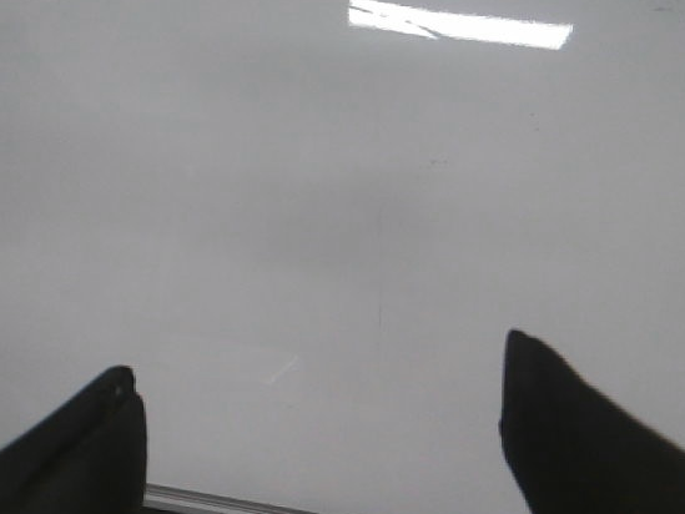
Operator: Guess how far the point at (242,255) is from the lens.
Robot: 361 mm
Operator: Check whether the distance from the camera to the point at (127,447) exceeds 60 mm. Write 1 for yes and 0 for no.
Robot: 1
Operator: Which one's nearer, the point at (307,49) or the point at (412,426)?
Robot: The point at (307,49)
